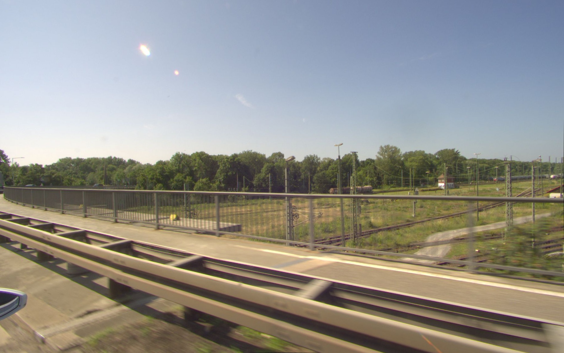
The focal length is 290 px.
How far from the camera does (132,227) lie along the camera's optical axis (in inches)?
308

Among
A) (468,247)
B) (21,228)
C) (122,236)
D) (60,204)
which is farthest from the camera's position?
(468,247)

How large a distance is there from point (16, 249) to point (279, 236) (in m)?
39.8

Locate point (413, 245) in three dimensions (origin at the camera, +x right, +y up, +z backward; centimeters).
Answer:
(1776, -828, -3918)

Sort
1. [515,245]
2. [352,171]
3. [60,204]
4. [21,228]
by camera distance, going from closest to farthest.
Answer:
[21,228]
[515,245]
[60,204]
[352,171]

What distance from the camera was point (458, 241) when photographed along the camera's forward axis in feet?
133

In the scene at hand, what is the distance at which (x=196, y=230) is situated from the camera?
7293mm

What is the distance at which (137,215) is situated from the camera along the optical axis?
27.4ft

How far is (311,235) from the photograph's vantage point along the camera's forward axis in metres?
46.9

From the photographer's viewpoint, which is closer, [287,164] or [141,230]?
[141,230]

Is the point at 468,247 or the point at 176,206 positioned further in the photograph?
the point at 468,247

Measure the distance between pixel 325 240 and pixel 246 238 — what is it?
12.2 m

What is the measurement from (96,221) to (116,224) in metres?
1.07

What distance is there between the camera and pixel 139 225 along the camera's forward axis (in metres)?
8.22

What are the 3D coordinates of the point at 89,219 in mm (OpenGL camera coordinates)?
(-6400, -1196, -9563)

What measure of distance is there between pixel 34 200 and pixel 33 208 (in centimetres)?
200

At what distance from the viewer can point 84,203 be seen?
10.6m

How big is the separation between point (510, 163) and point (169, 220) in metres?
46.1

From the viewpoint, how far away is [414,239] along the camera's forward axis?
4096 cm

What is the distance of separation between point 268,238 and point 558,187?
83.7 m

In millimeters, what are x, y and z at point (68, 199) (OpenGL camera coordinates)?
(-8569, -661, -11560)

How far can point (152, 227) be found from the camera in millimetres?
7847

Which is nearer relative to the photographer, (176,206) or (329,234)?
(176,206)
